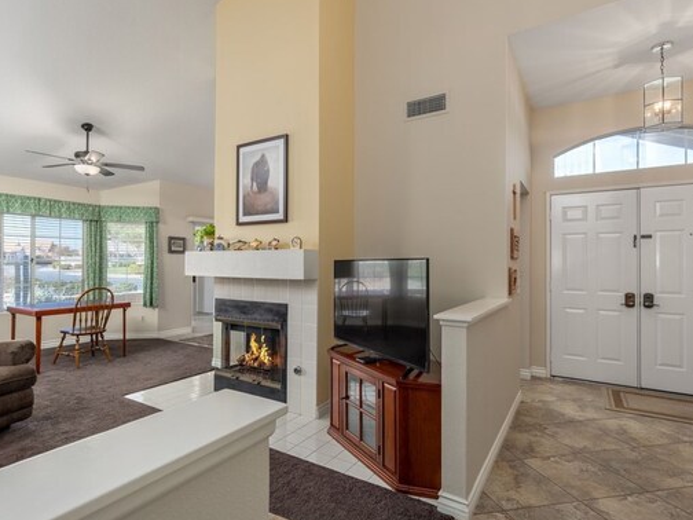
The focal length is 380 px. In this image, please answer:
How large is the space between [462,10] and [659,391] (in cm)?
397

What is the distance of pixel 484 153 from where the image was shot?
9.94ft

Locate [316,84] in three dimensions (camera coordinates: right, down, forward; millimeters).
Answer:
(-257, -1446, 3166)

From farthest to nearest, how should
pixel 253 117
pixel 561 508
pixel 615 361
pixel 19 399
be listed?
pixel 615 361 → pixel 253 117 → pixel 19 399 → pixel 561 508

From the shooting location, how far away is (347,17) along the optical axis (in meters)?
3.63

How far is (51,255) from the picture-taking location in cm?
571

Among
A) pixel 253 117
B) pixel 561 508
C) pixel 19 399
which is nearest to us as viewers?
pixel 561 508

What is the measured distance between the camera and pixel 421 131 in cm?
332

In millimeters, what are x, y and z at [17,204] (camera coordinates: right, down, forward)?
(-4813, -812, 5239)

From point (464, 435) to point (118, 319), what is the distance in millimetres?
6148

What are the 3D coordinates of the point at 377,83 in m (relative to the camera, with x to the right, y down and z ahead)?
(0.27, -1.62, 3.56)

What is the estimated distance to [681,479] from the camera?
2.40 meters

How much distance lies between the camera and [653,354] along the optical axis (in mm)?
3975

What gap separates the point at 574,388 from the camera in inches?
158

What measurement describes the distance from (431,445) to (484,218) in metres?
1.72

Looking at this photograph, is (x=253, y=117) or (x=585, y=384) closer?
(x=253, y=117)

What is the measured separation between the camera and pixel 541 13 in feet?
9.66

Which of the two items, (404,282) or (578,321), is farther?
(578,321)

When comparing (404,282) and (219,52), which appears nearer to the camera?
(404,282)

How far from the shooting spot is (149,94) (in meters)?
4.23

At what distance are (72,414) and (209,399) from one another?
3.09 m

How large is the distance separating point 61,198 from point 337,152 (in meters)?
5.08

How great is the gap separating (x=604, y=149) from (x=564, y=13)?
6.16 ft
